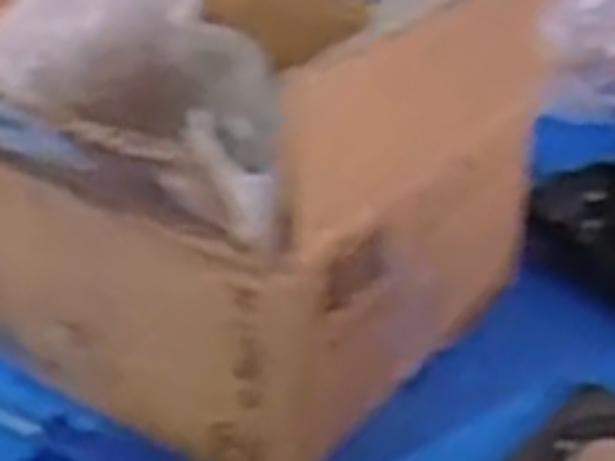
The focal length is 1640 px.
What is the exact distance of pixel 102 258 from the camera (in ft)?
1.79

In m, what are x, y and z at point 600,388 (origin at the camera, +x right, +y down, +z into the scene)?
(0.107, 0.058, 0.602)

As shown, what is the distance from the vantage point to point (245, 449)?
0.55 meters

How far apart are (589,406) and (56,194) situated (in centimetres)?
20.3

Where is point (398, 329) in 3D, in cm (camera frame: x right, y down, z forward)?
(3.2, 3.5, 58.3)

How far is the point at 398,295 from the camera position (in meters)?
0.57

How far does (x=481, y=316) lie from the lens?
0.64 metres

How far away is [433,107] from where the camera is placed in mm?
533

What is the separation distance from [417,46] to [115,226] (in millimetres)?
115

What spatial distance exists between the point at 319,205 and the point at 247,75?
0.492 feet

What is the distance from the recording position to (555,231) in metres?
0.65

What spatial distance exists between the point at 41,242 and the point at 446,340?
0.16 metres

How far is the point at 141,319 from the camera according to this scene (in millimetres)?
548

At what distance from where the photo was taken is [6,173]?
55.4cm

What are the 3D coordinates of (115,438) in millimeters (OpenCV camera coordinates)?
(-67, 73, 580)

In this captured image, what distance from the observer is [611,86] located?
2.332ft

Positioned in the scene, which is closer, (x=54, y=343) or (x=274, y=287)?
(x=274, y=287)

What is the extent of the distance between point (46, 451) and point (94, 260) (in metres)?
0.08

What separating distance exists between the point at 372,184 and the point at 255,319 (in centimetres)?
5.7
